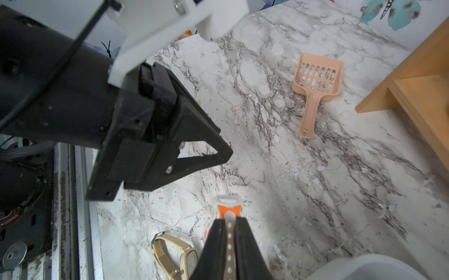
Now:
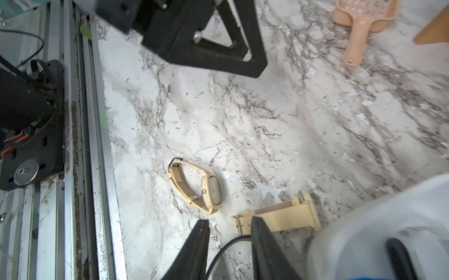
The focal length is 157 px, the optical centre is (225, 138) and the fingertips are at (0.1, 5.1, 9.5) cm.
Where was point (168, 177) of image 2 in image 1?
[151, 252]
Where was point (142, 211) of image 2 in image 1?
out of view
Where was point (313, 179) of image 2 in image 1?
[278, 244]
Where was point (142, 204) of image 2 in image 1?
[127, 279]
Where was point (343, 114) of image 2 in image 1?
[302, 179]
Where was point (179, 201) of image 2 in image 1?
[162, 274]
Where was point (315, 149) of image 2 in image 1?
[279, 214]
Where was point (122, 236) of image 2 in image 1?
out of view
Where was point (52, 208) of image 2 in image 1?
out of view
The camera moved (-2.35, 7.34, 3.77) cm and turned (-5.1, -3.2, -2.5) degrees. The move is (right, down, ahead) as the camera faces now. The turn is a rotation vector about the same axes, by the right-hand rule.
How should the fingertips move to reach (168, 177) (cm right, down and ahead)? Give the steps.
Match in image 1: (151, 252)
Lens distortion: small, but non-square pixels can throw off triangulation
Estimated depth ≈ 19.6 cm
Right of the camera ≈ -7.1 cm
Down from the camera ≈ 4.5 cm
Offset = (right, down, depth) - fingertips = (-7.1, 4.5, 19.6) - (0.1, 5.1, 9.5) = (-7.2, -0.6, 10.1) cm
If I closed now, would that point be between the fingertips? no
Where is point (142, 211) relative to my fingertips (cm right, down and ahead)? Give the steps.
Match in image 1: out of view, so can't triangulate
Estimated depth ≈ 18.4 cm
Right of the camera ≈ -9.7 cm
Down from the camera ≈ 8.0 cm
Offset = (right, down, depth) - fingertips = (-9.7, 8.0, 18.4) - (0.1, 5.1, 9.5) = (-9.8, 2.9, 8.9) cm
If I closed now, would that point be between the fingertips? no
